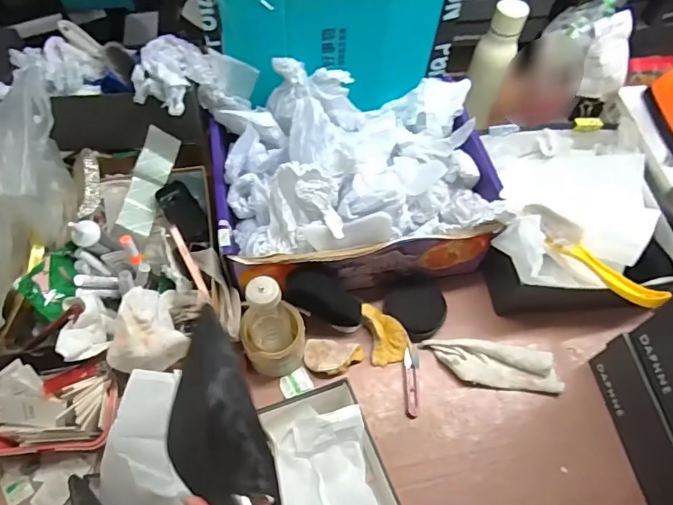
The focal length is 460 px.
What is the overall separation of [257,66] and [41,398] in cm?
54.1

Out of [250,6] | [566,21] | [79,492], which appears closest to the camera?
[79,492]

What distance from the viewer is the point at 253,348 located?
2.048 ft

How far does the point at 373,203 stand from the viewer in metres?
0.612

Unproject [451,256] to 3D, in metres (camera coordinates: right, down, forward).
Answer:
(0.165, 0.009, 0.694)

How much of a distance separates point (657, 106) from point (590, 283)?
0.331 m

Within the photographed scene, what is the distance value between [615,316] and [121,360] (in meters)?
0.654

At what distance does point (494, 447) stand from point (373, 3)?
0.620m

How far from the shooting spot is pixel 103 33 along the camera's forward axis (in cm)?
204.8

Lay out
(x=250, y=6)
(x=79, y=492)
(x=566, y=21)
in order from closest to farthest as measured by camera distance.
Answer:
(x=79, y=492)
(x=250, y=6)
(x=566, y=21)

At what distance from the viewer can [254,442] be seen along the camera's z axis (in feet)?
1.066

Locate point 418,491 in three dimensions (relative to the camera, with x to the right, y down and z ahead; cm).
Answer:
(10.5, 30.8, 58.0)

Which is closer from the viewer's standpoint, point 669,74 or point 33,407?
point 33,407

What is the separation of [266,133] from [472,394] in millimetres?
491

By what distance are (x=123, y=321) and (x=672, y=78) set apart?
0.863m

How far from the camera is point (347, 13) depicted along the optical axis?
2.179 ft

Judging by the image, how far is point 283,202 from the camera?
618mm

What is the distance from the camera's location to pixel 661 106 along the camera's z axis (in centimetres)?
78.0

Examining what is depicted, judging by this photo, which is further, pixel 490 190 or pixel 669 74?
pixel 669 74

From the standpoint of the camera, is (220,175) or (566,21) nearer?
(220,175)

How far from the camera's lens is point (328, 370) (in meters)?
0.653

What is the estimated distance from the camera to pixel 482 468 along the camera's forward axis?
0.609 meters

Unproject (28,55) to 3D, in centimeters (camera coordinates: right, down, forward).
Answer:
(-48.4, -30.5, 71.8)
